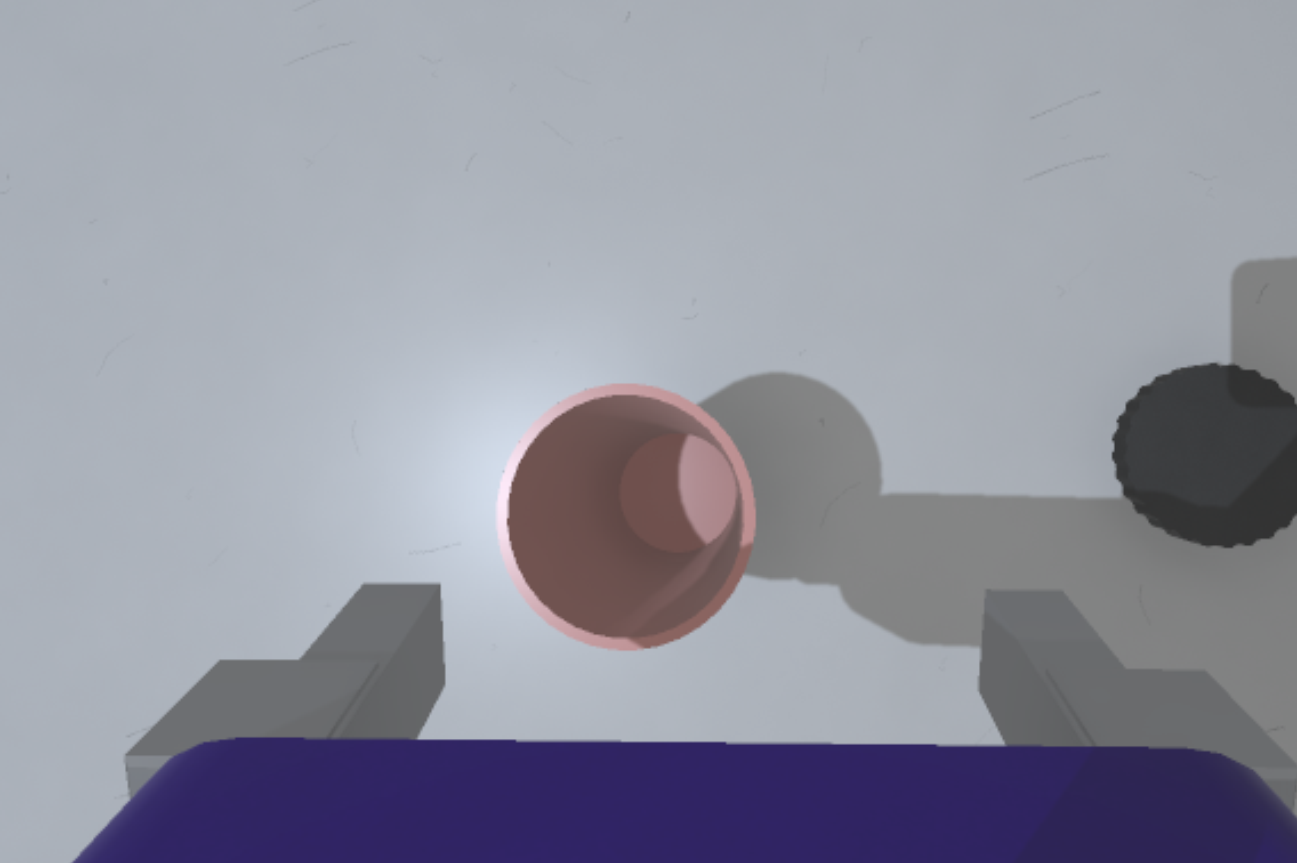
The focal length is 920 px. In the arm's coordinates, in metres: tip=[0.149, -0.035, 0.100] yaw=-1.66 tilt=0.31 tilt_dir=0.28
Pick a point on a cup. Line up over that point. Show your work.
Cup: pixel (626, 517)
Spot straight below the gripper: (765, 536)
Offset right in the picture ≈ -0.049 m
Offset up in the picture ≈ 0.006 m
Picture right, in the arm's axes = (cos(yaw), sin(yaw)) = (cos(-1.66), sin(-1.66)) = (-0.089, -0.996)
Picture up, in the arm's axes = (-sin(yaw), cos(yaw)) = (0.996, -0.089)
Move = offset right × picture right + offset up × picture up = -0.049 × (-0.089, -0.996) + 0.006 × (0.996, -0.089) = (0.010, 0.048) m
New position = tip + move = (0.149, -0.035) + (0.010, 0.048) = (0.159, 0.013) m
Distance to move = √(0.010² + 0.048²) = 0.049 m
Lined up before moving (within 0.02 m)? 0.049 ≥ 0.02, so no
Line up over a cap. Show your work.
Cap: pixel (1215, 455)
Spot straight below the gripper: (765, 536)
Offset right in the picture ≈ 0.149 m
Offset up in the picture ≈ 0.030 m
Picture right, in the arm's axes = (cos(yaw), sin(yaw)) = (cos(-1.66), sin(-1.66)) = (-0.089, -0.996)
Picture up, in the arm's axes = (-sin(yaw), cos(yaw)) = (0.996, -0.089)
Move = offset right × picture right + offset up × picture up = 0.149 × (-0.089, -0.996) + 0.030 × (0.996, -0.089) = (0.017, -0.151) m
New position = tip + move = (0.149, -0.035) + (0.017, -0.151) = (0.166, -0.186) m
Distance to move = √(0.017² + (-0.151)²) = 0.152 m
Lined up before moving (within 0.02 m)? 0.152 ≥ 0.02, so no
